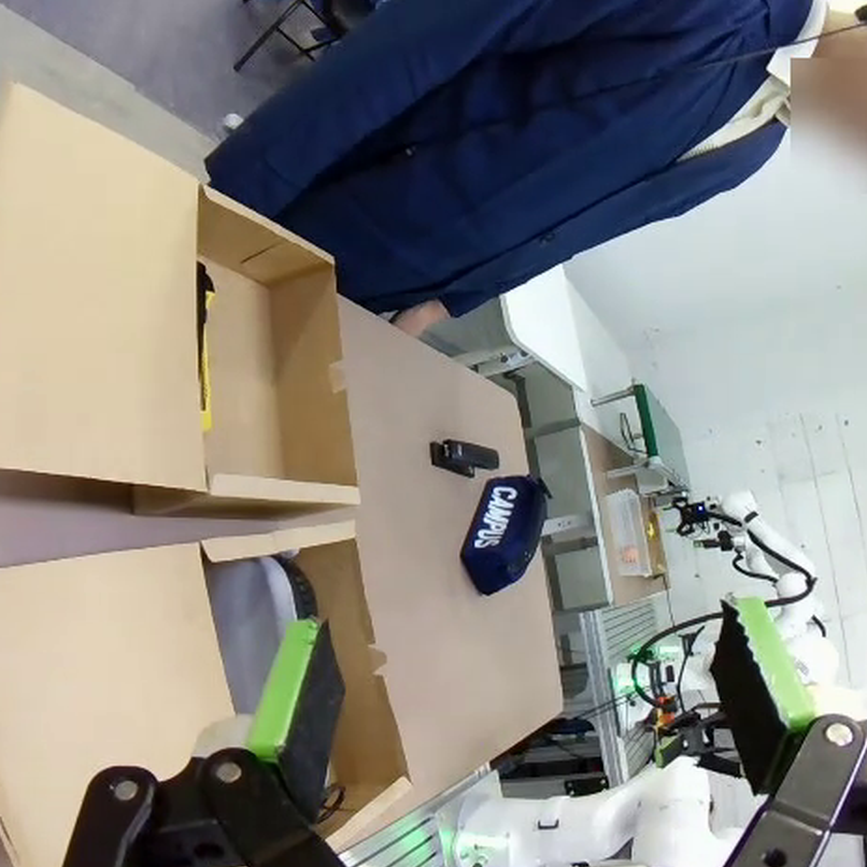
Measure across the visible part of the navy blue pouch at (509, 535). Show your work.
True span ≈ 10.5 cm
Edges: (473, 522), (536, 546)
Apparent span = √((536 − 473)² + (546 − 522)²) = 67 px
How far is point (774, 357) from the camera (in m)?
3.422
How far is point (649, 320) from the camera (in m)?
3.680
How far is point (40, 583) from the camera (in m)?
0.282
